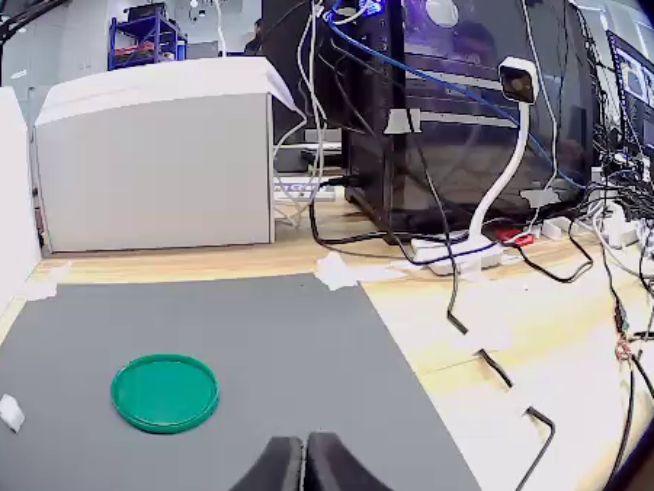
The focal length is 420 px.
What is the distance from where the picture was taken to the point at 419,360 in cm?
31.8

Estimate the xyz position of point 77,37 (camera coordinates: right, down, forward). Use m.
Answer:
(-2.858, -2.392, 3.244)

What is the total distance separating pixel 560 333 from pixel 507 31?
42.2 cm

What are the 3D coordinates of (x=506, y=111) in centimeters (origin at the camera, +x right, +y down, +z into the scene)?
(26.2, -18.6, 50.0)

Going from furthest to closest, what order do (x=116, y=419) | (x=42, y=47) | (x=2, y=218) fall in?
(x=42, y=47) > (x=2, y=218) > (x=116, y=419)

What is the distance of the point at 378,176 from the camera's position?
0.53m

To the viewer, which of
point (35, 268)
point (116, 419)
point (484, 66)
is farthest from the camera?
point (484, 66)

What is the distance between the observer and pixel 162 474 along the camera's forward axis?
0.19 meters

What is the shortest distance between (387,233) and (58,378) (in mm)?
433

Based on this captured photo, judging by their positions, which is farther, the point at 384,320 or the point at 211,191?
the point at 211,191

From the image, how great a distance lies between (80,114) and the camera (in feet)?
1.29

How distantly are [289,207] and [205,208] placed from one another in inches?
7.25

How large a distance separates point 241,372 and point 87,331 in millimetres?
155

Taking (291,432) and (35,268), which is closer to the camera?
(291,432)

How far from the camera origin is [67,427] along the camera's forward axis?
0.19 metres

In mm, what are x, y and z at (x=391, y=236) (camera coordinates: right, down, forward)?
(83, -12, 527)

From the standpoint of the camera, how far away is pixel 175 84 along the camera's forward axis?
1.437 feet

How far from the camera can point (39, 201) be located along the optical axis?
16.30 inches

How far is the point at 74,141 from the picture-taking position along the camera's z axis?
1.321ft

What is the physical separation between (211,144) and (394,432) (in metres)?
0.37

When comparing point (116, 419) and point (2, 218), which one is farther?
point (2, 218)

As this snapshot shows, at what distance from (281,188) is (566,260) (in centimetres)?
51.9

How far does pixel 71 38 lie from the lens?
3.22 metres
